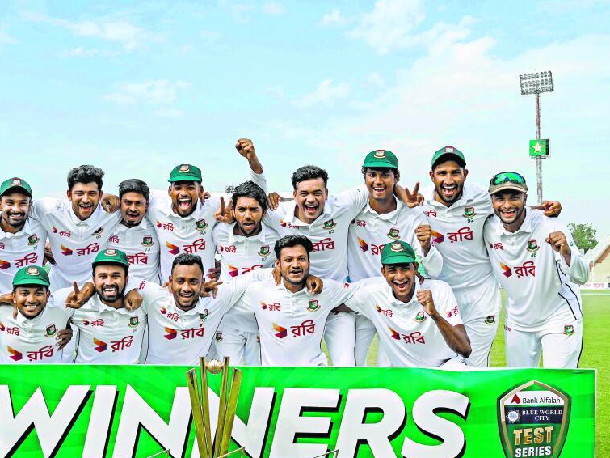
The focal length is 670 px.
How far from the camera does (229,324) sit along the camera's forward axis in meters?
6.39

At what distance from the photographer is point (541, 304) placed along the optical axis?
6.86 m

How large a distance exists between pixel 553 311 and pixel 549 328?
17 cm

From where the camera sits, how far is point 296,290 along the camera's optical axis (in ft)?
19.4

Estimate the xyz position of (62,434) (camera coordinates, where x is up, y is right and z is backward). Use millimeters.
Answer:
(-1547, -1826, -4911)

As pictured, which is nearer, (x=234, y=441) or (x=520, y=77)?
(x=234, y=441)

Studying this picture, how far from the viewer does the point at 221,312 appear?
238 inches

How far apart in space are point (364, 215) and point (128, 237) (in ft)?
7.92

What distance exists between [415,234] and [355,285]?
0.78 metres

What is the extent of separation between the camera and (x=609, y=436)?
22.6 feet

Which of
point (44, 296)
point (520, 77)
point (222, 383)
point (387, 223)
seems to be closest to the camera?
point (222, 383)

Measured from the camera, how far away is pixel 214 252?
6.85 metres

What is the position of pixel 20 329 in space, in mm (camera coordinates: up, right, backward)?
(-879, -2473, -5626)

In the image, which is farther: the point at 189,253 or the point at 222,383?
the point at 189,253

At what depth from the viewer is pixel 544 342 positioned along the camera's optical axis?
22.6ft

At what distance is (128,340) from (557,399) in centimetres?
349

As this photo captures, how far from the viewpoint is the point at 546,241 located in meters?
6.43

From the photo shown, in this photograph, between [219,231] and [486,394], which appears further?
[219,231]

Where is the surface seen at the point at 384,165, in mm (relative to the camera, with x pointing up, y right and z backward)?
(605, 745, -6481)

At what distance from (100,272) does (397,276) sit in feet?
8.34

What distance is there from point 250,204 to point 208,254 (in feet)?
2.79

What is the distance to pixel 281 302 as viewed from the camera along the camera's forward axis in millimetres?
5916

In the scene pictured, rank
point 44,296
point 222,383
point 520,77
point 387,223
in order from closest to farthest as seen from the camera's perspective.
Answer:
1. point 222,383
2. point 44,296
3. point 387,223
4. point 520,77
